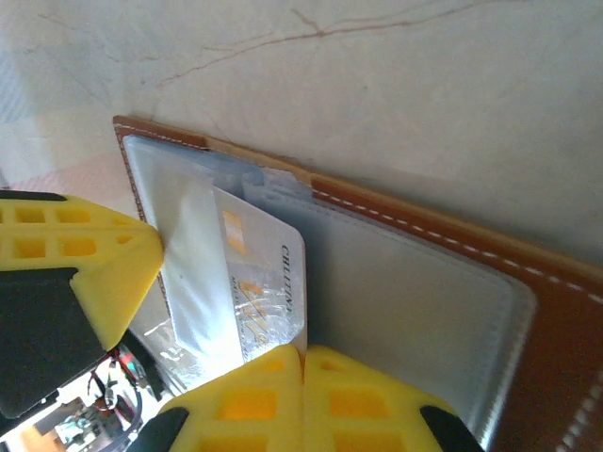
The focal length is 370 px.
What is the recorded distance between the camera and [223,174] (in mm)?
97

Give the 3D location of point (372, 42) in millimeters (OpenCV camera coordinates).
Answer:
(12, -31, 61)

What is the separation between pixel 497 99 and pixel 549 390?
0.05 meters

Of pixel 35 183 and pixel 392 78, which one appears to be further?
pixel 35 183

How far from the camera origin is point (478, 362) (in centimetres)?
7.0

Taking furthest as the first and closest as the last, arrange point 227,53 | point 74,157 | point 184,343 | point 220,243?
point 74,157, point 184,343, point 220,243, point 227,53

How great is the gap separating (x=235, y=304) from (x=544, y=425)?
0.269ft

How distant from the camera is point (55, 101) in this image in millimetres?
192

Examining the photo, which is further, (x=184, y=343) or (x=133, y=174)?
(x=184, y=343)

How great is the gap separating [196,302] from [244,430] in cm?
8.8

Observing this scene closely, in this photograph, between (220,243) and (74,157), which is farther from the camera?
(74,157)

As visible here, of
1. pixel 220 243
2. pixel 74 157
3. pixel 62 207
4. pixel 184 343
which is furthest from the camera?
pixel 74 157

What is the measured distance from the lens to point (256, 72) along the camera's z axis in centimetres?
8.2

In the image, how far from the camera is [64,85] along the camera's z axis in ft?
0.56

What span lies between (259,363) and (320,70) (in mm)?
61

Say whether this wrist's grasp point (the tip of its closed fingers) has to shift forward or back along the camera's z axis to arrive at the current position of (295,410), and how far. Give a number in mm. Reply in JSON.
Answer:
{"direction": "back", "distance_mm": 30}

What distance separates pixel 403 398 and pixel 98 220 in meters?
0.12

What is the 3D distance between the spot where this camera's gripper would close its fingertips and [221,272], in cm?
3.9

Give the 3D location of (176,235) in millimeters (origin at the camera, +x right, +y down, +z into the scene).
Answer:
(-43, 3, 131)

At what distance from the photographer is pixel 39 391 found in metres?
0.12

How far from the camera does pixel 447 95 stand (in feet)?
0.18

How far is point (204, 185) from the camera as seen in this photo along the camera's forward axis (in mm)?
104

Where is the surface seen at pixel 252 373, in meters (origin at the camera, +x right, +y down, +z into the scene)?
(-0.009, 0.030, 0.075)

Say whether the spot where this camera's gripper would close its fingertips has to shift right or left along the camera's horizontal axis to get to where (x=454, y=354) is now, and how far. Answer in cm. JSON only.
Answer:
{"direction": "right", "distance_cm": 3.0}

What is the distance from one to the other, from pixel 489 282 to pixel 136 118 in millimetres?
126

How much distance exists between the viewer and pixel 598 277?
0.05 meters

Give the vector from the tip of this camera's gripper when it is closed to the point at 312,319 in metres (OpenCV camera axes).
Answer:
(0.003, -0.010, 0.008)
